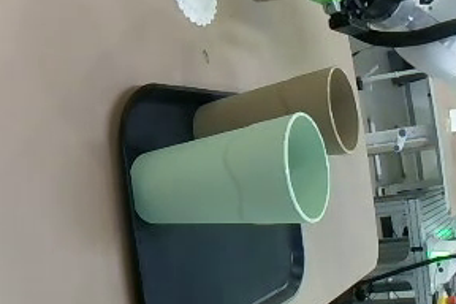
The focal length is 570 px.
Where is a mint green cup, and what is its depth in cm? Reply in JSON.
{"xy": [260, 173], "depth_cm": 42.0}
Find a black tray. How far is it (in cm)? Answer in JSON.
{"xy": [208, 279], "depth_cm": 58.4}
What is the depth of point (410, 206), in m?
2.509
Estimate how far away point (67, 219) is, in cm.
43.6
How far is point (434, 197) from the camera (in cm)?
270.7
